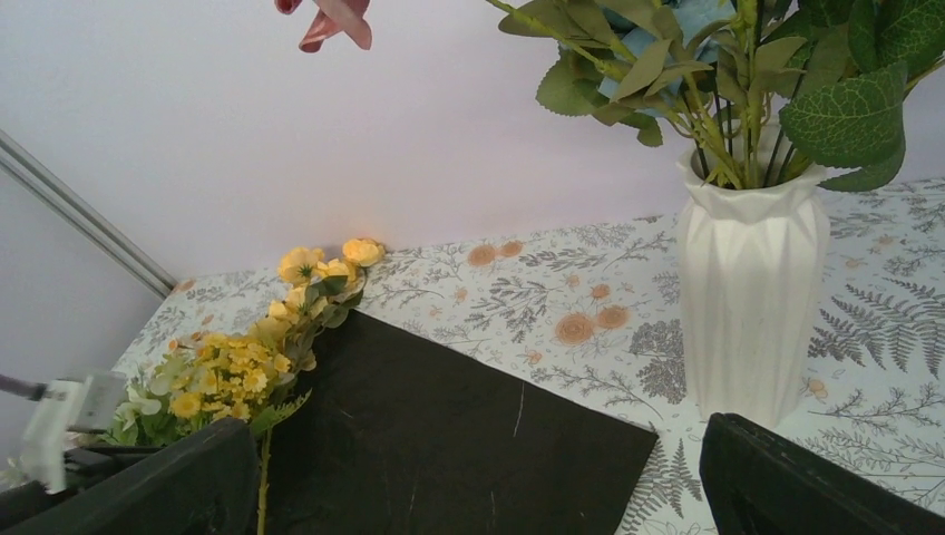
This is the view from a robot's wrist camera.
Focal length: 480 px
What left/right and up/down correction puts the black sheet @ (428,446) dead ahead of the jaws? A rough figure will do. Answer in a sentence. To aim the arm at the black sheet, jog it 5 centimeters left and 28 centimeters down.
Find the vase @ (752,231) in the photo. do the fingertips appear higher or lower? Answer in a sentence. In the photo, the fingertips appear lower than the vase @ (752,231).
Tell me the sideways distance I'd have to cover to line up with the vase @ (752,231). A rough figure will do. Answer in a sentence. To line the gripper up with the vase, it needs to move 14 centimeters right.
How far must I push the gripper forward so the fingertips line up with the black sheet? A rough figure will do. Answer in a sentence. For the fingertips to be even with the black sheet, the arm must advance 28 centimeters.
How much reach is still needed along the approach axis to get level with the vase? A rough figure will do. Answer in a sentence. Along where the gripper points, the separation between its tips and the vase is 16 centimeters.
